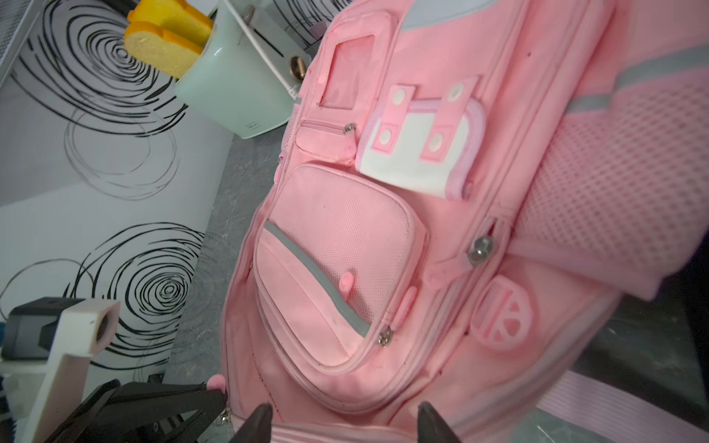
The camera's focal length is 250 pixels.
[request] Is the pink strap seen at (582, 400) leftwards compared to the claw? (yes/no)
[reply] No.
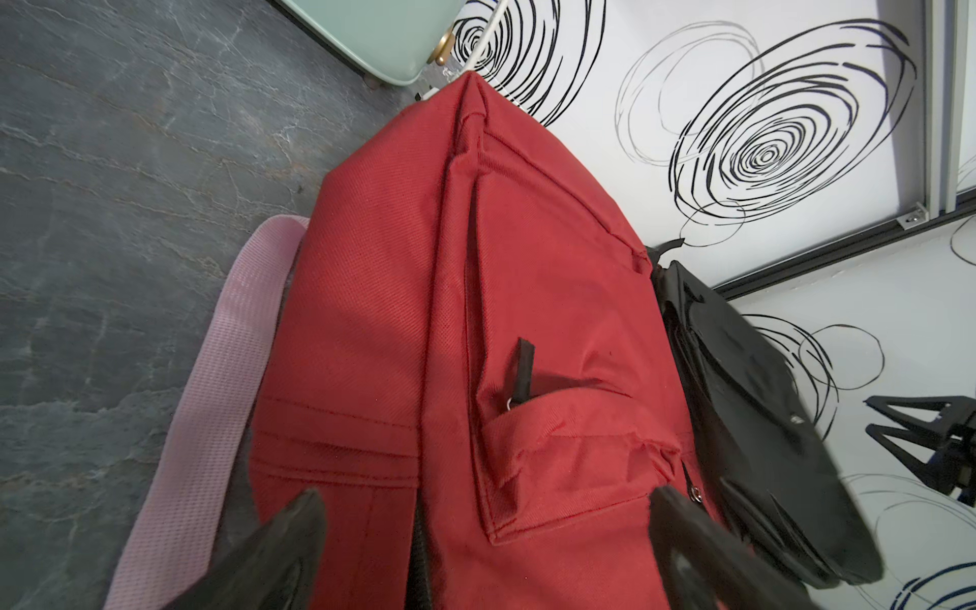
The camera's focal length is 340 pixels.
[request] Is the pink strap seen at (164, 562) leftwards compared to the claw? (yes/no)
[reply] Yes.
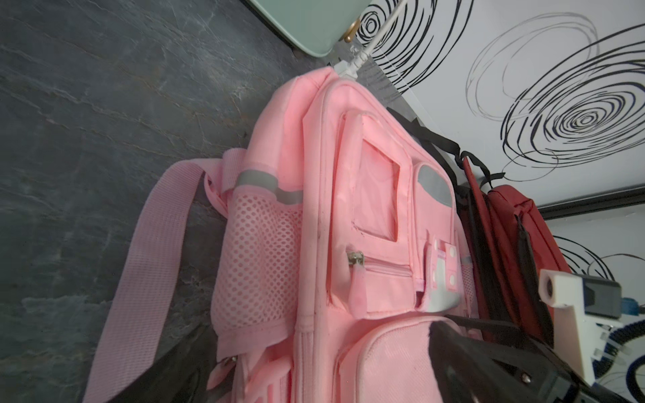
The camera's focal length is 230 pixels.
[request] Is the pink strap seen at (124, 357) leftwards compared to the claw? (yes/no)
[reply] Yes.
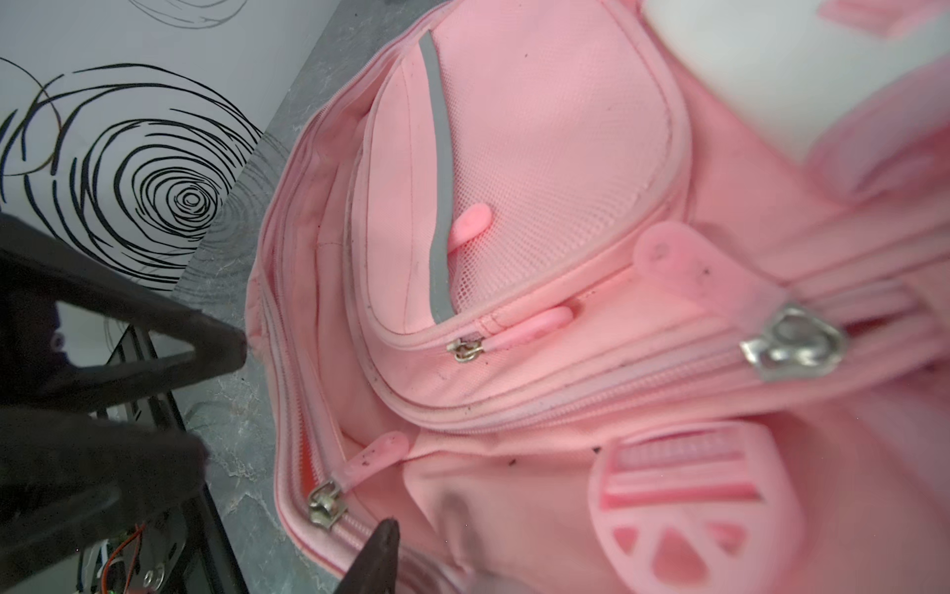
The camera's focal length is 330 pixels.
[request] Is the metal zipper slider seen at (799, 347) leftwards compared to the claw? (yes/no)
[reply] No.
